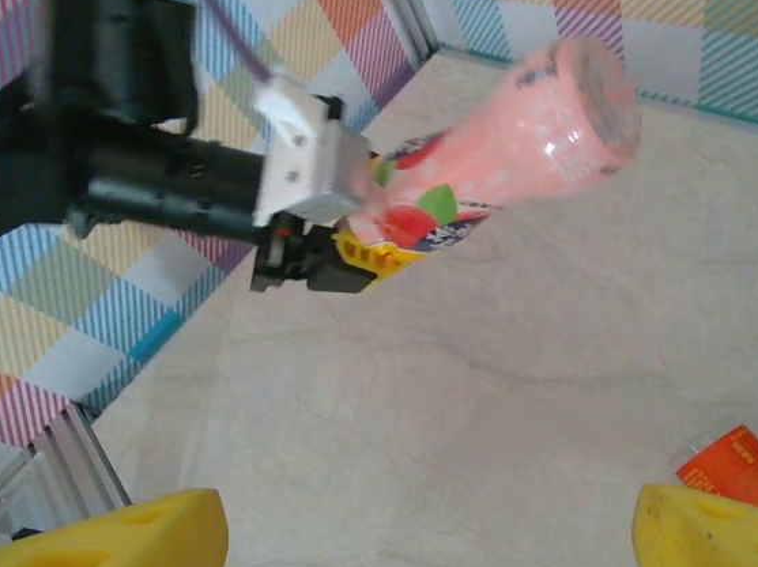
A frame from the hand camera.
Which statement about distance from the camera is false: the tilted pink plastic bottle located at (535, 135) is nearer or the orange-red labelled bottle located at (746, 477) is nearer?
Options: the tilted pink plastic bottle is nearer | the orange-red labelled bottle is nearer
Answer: the orange-red labelled bottle is nearer
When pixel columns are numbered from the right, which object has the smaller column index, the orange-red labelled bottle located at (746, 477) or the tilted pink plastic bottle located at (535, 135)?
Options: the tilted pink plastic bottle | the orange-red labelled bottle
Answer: the orange-red labelled bottle
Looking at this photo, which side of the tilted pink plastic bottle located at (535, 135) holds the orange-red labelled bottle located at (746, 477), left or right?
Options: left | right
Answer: right
